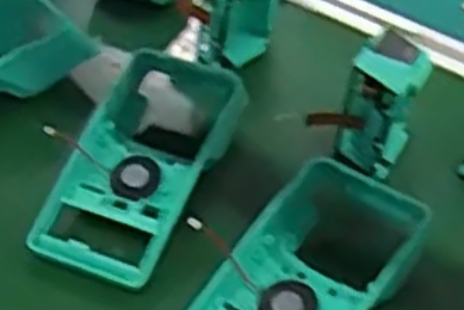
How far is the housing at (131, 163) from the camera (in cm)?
61.3
